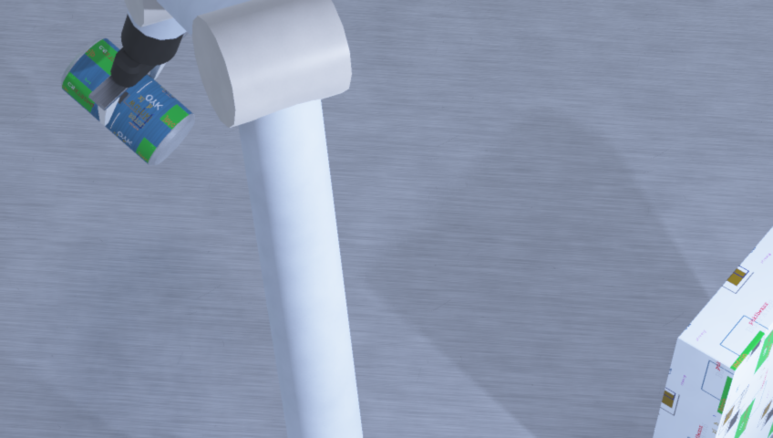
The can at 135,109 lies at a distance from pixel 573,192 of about 0.5 m.
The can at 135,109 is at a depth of 1.6 m.
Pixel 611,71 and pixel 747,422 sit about 0.6 m from each other.
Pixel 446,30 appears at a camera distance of 2.0 m.
